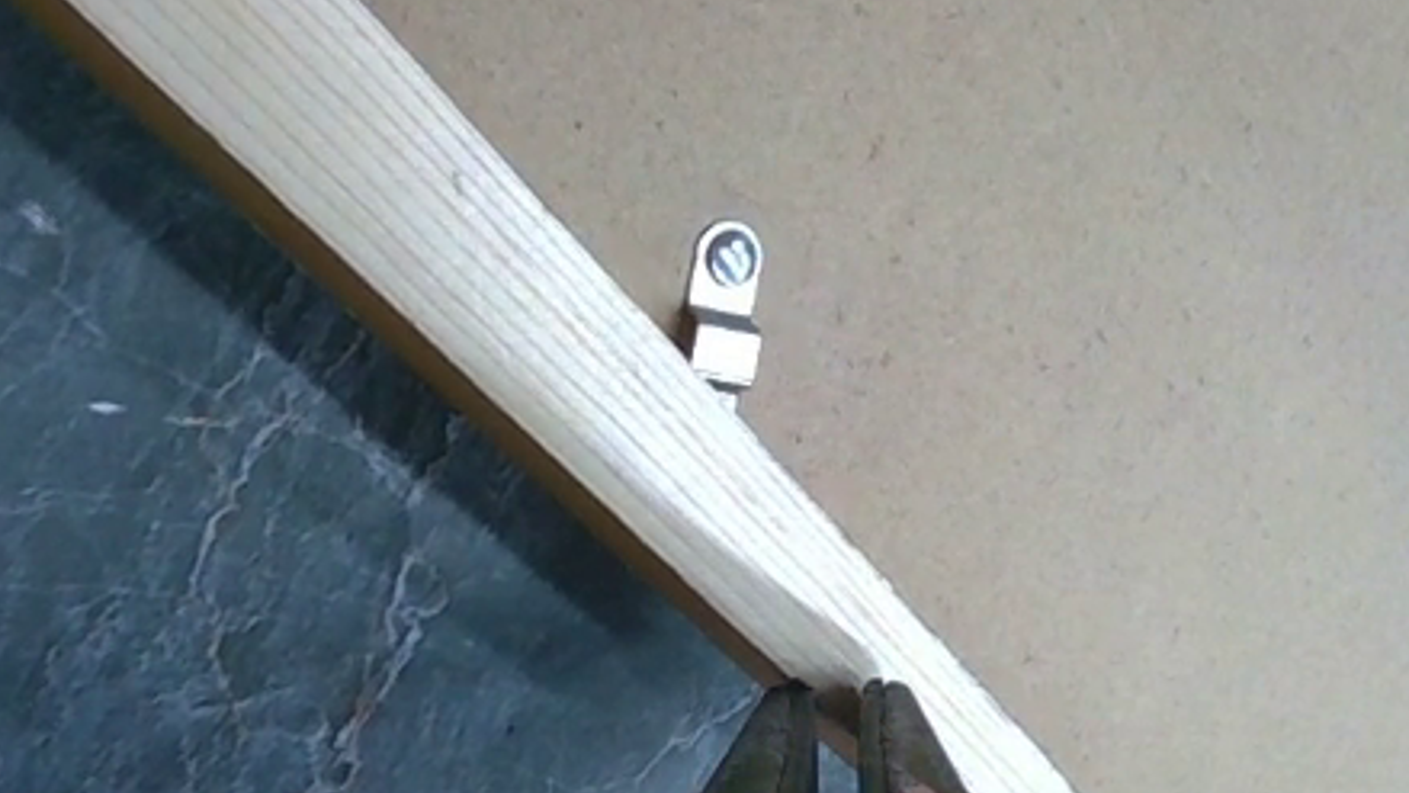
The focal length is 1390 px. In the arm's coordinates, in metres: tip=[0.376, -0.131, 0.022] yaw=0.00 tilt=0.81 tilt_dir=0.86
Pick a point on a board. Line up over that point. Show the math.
Board: at (1352, 146)
Going straight down, the gripper lands at: (762, 675)
Gap right in the image ≈ 0.093 m
Gap up in the image ≈ 0.058 m
Image right, in the arm's axes = (cos(yaw), sin(yaw)) = (cos(0.00), sin(0.00)) = (1.000, 0.000)
Image up, in the arm's axes = (-sin(yaw), cos(yaw)) = (0.000, 1.000)
Move = gap right × image right + gap up × image up = 0.093 × (1.000, 0.000) + 0.058 × (0.000, 1.000) = (0.093, 0.058) m
Goal = tip + move = (0.376, -0.131) + (0.093, 0.058) = (0.469, -0.073) m
Length of the move = √(0.093² + 0.058²) = 0.110 m
Lined up before moving (within 0.02 m)? 0.110 ≥ 0.02, so no
